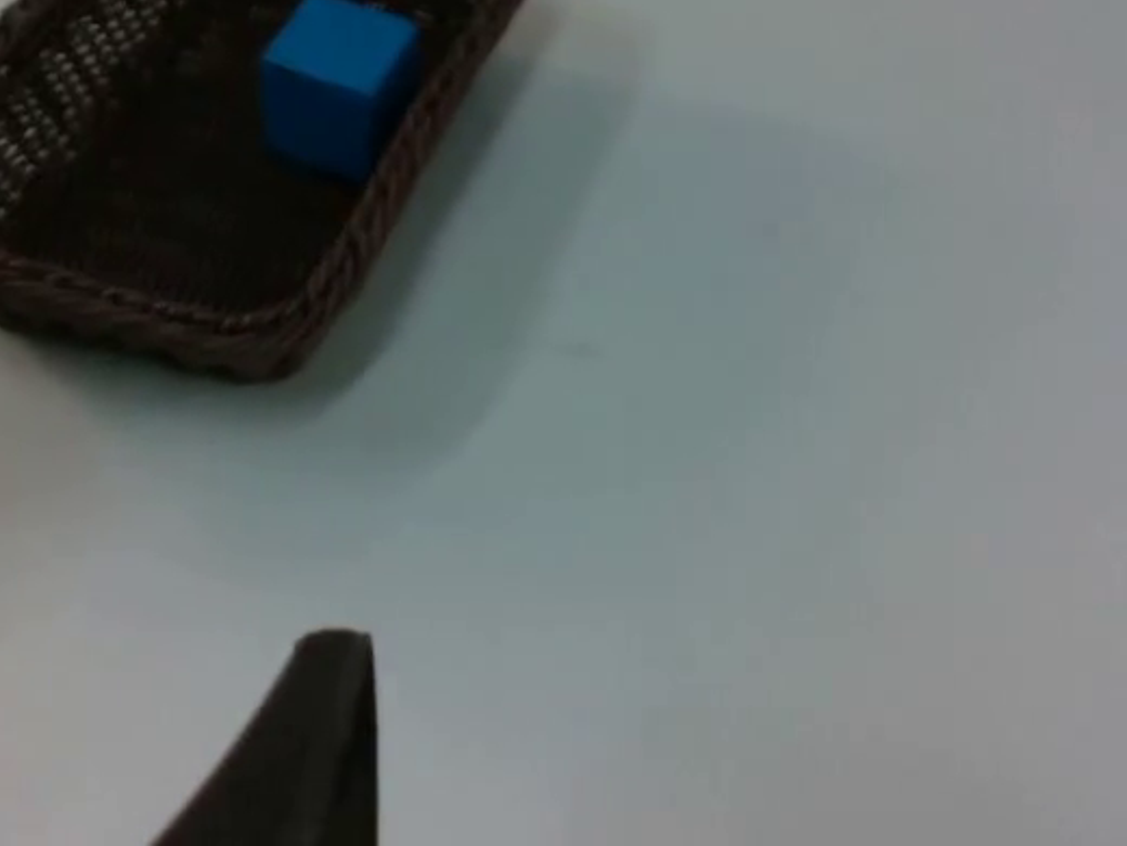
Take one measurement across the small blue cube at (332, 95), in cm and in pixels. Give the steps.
True size ~ 7.0 cm
Edge pixels: (311, 169), (360, 4)
Size in the image = sqrt((360 - 311)**2 + (169 - 4)**2) = 172 px
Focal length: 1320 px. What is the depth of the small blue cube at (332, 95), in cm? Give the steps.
Distance from the camera = focal length * true size / size in the image = 1320 * 7.0 / 172 = 53.7 cm
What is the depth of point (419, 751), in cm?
40.2
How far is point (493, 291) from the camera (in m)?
0.527
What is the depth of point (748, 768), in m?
0.396
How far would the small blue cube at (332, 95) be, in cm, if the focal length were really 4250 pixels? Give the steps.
Distance from the camera = focal length * true size / size in the image = 4250 * 7.0 / 172 = 173.0 cm
